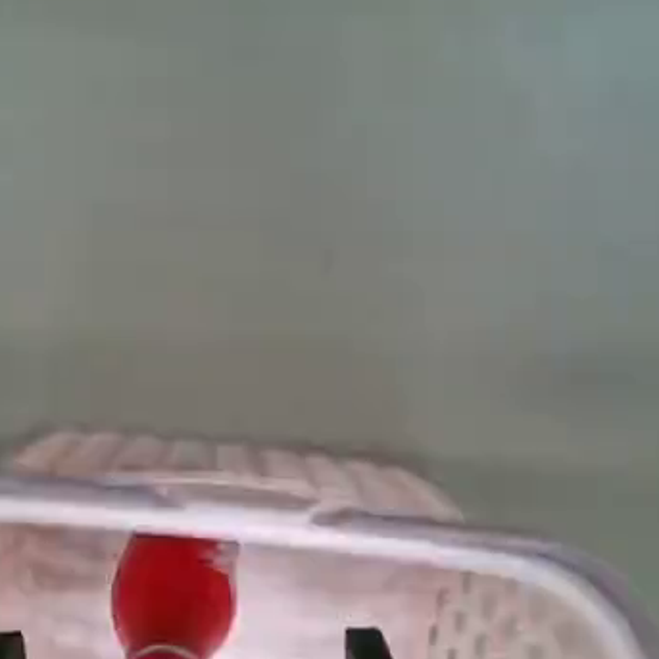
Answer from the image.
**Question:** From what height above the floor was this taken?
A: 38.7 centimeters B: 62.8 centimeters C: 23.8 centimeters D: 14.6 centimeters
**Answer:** A

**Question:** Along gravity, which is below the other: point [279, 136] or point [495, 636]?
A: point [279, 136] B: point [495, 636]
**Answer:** A

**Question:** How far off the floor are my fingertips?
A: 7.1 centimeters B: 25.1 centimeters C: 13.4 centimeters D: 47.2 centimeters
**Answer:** B

